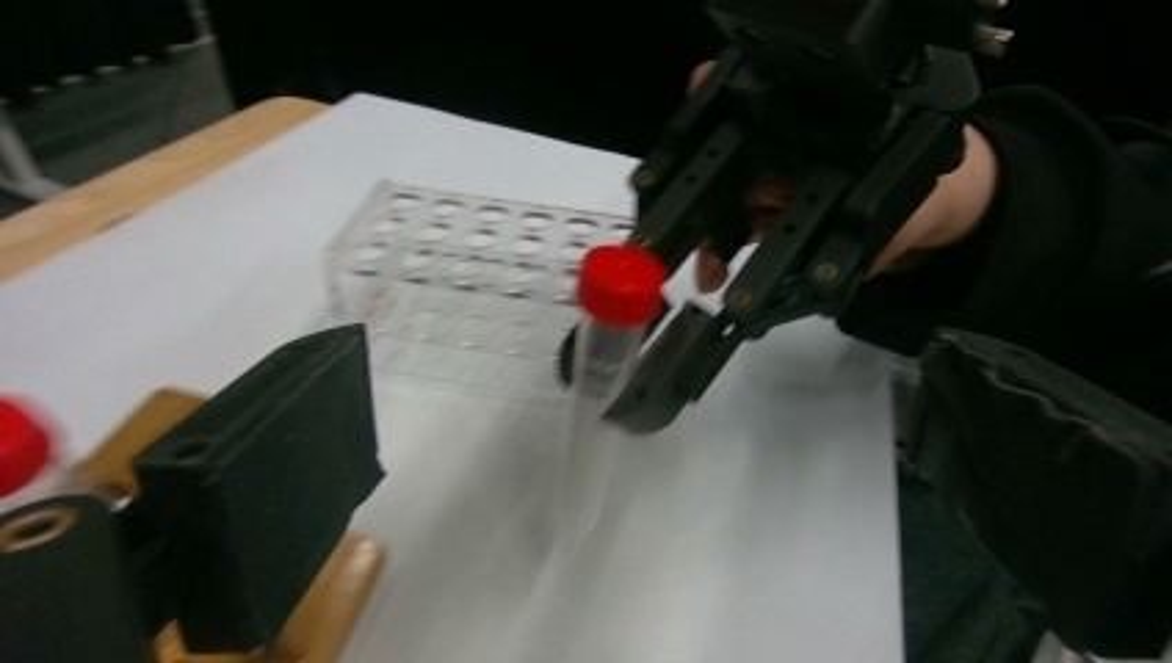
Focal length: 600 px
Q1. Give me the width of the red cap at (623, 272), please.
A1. 0.8in

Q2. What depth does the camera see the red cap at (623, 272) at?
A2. 5.6in

